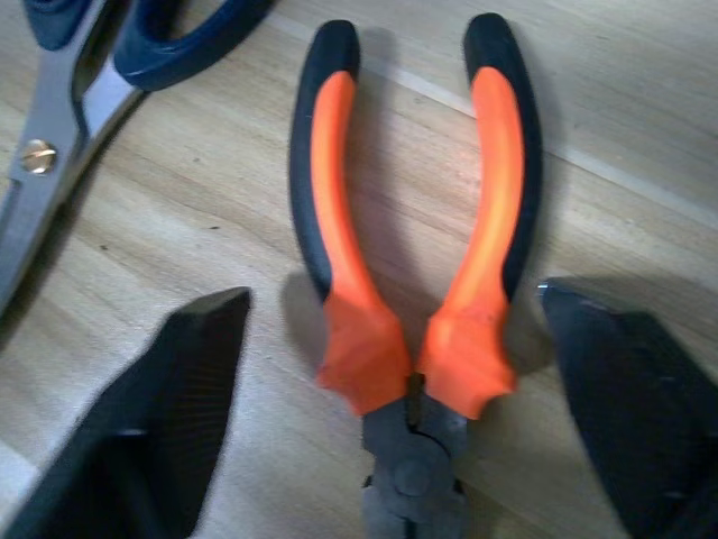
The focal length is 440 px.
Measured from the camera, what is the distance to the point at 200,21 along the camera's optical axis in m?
0.131

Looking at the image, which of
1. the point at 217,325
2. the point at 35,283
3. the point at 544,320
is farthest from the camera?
the point at 35,283

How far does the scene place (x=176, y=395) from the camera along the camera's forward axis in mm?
65

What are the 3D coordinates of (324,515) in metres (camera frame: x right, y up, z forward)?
(-0.007, -0.060, 0.107)

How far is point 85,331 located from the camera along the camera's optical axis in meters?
0.125

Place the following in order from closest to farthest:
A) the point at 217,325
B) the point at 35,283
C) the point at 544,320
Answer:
1. the point at 217,325
2. the point at 544,320
3. the point at 35,283

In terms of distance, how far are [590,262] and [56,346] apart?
0.145 meters

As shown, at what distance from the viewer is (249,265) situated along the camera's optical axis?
0.392 feet

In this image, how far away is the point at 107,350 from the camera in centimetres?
12.3

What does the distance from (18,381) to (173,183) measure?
7.2cm

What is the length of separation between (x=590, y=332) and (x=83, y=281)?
13.0cm

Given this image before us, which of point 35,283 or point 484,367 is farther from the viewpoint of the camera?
point 35,283

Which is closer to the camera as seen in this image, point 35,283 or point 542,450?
point 542,450

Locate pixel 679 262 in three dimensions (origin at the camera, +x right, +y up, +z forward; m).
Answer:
(0.076, 0.001, 0.102)

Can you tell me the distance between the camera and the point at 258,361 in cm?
11.5

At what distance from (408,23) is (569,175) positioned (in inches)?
2.37

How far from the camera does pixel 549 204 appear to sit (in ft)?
0.357

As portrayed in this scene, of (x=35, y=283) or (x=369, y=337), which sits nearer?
(x=369, y=337)

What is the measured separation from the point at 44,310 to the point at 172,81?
7.6 centimetres

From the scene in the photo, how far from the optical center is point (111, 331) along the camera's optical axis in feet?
0.405

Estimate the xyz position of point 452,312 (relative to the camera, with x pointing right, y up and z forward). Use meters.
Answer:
(0.021, -0.009, 0.094)

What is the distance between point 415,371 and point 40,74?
13.5 cm

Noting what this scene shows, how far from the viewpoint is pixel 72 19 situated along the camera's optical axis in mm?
126
